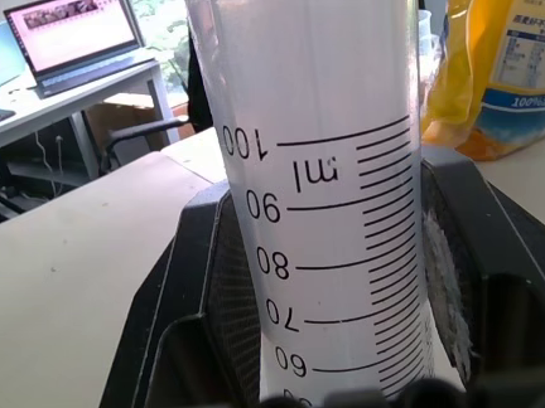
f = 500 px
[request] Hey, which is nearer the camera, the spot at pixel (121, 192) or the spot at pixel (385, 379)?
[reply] spot at pixel (385, 379)
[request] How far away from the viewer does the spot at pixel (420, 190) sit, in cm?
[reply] 8.1
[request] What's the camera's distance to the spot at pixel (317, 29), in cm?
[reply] 6.4
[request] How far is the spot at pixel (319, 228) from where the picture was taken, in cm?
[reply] 7.4
